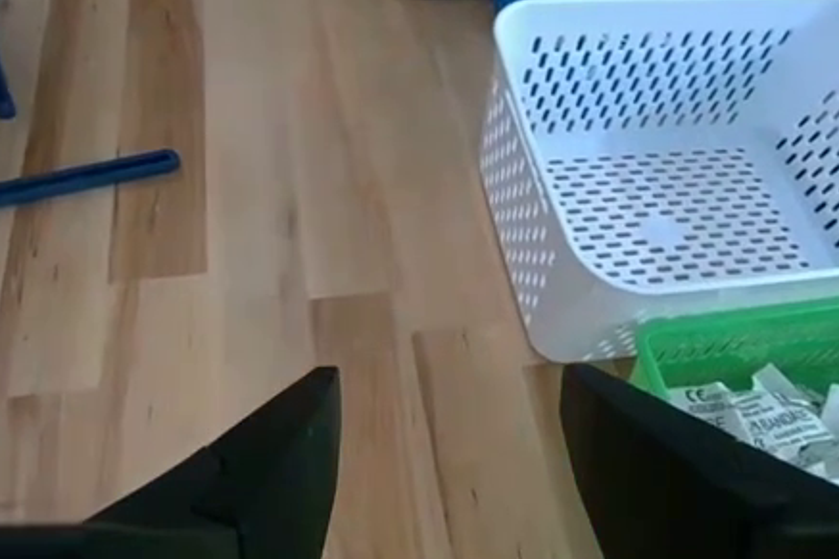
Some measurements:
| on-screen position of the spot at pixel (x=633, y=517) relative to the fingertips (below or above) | below |
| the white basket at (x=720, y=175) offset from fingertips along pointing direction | 246 millimetres |
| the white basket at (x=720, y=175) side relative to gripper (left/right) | right |
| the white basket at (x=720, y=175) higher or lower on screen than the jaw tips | higher |
